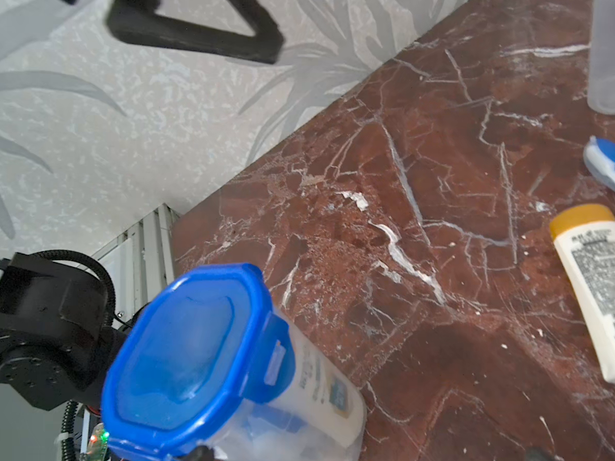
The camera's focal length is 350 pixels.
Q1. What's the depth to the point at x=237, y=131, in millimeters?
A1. 615

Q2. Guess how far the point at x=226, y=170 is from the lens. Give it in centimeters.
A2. 64.0

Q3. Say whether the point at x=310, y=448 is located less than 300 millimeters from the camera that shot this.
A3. yes

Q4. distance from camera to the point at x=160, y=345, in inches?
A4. 6.7

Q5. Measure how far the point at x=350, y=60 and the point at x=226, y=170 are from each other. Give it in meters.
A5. 0.275

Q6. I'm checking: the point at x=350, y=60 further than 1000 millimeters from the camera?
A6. no

